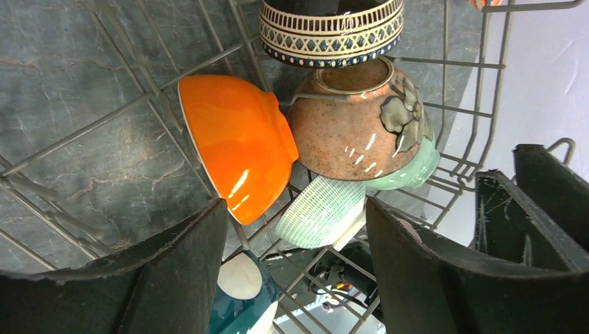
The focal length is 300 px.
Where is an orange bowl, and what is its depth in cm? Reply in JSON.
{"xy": [236, 121], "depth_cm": 18.5}
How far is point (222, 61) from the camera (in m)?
0.272
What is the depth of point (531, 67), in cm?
59.1
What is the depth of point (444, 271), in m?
0.068
